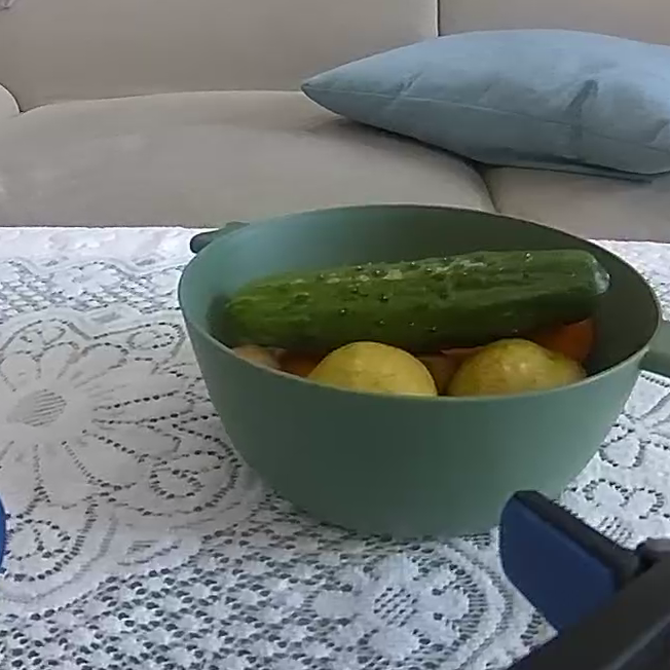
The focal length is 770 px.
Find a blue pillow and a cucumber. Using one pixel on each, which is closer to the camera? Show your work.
Blue pillow: at (503, 100), depth ~ 73.9 cm
Cucumber: at (474, 299), depth ~ 29.9 cm
Comparison: 29.9 < 73.9
Closer to the camera: cucumber
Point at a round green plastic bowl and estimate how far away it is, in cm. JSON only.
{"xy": [411, 466], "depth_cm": 24.1}
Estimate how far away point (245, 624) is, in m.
0.250
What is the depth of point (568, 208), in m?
0.681
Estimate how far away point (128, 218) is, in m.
0.676
